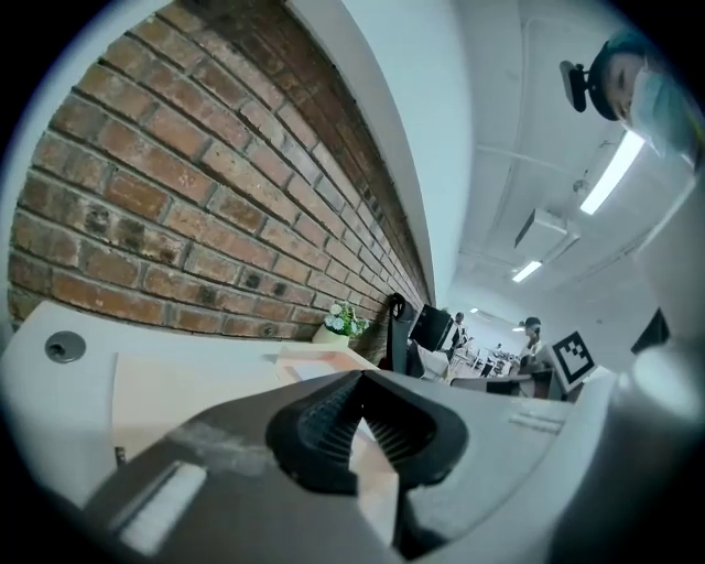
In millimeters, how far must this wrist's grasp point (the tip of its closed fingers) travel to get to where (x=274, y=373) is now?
294

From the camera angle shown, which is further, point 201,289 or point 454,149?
point 454,149

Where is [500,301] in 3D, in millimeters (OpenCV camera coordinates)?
(3742, 409, 3510)

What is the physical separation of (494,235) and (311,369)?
3.623m

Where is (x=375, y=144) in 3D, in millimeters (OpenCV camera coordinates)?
(64, -475, 461)

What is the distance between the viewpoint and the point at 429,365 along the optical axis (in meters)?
1.414

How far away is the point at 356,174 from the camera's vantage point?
1.533 ft

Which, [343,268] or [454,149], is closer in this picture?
[343,268]

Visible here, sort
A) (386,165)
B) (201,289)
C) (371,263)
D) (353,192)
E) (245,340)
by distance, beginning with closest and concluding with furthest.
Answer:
1. (201,289)
2. (245,340)
3. (353,192)
4. (386,165)
5. (371,263)

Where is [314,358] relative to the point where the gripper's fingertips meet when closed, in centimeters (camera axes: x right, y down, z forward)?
(-12.2, 14.7, 31.8)

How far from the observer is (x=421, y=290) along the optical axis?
1.808 m

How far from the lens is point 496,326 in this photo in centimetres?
360.0

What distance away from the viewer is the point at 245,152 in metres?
0.226

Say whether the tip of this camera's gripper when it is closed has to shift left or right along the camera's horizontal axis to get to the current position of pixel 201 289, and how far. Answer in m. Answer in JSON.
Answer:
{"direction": "left", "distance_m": 0.307}

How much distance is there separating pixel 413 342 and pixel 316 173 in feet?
4.679

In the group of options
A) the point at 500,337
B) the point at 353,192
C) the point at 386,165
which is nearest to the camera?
the point at 353,192

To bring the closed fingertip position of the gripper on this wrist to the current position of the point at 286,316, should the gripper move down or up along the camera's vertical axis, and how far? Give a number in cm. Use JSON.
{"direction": "down", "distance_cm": 3.7}

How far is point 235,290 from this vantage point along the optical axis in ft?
1.025

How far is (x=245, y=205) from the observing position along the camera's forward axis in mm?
270

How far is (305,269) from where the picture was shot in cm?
45.4

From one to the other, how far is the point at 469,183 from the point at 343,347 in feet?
7.957

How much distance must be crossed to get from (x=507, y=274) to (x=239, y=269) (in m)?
4.785

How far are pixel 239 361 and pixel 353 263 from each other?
476 mm

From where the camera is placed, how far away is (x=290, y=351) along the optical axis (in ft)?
1.135

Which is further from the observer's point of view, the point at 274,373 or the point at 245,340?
the point at 245,340

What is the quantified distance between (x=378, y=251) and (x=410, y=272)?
0.592 m

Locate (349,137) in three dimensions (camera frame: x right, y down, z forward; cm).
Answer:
(-1.8, -42.7, 38.4)
